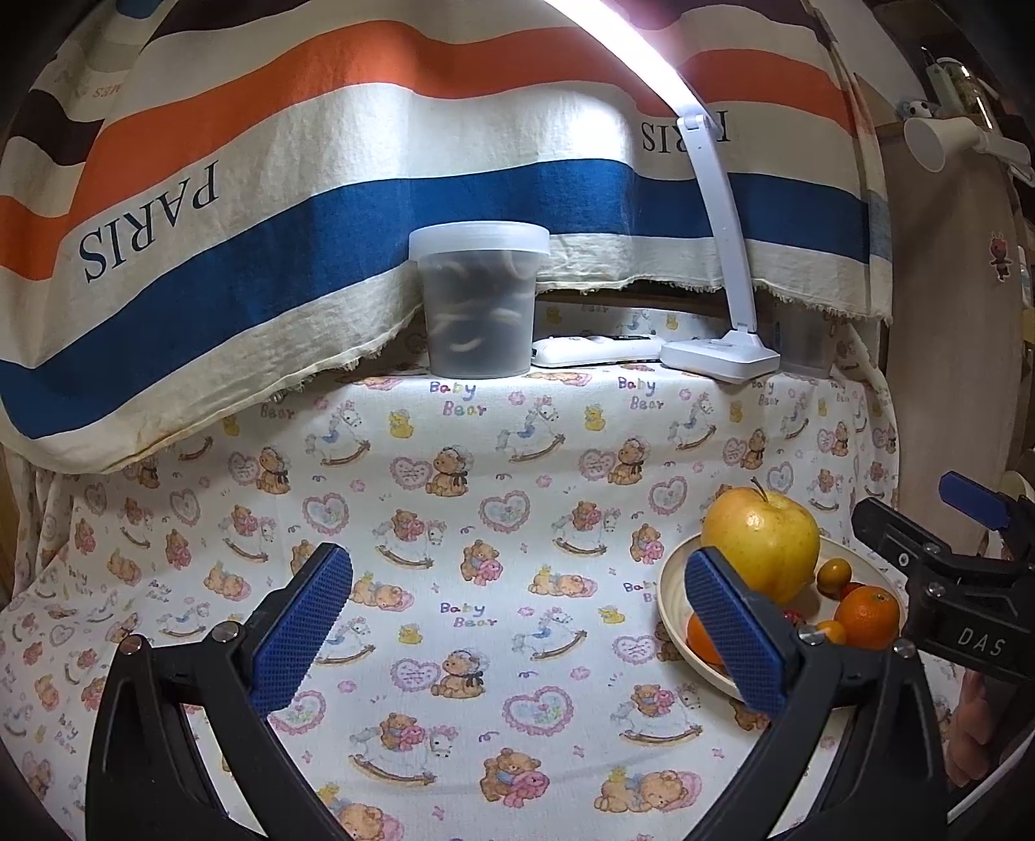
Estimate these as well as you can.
Teleop here, how wide is the tub at pixel column 479, row 301 so I can set the jaws? -> 7.9 cm.
Estimate how far the plate at pixel column 673, row 583 lies from the tablecloth at pixel column 518, row 453 in the physical scene. -> 14.4 cm.
